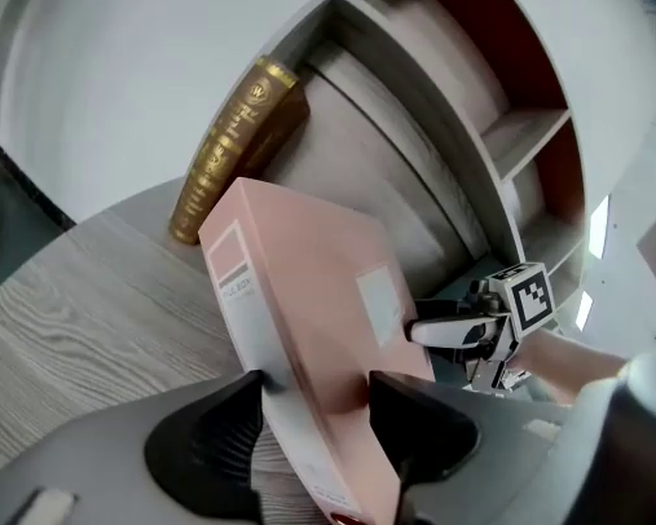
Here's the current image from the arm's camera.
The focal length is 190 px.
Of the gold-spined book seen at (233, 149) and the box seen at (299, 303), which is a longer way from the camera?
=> The gold-spined book
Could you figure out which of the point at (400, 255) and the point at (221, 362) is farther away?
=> The point at (400, 255)
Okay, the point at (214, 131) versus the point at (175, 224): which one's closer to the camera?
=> The point at (214, 131)
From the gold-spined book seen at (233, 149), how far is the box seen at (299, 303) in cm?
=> Around 17.4 cm
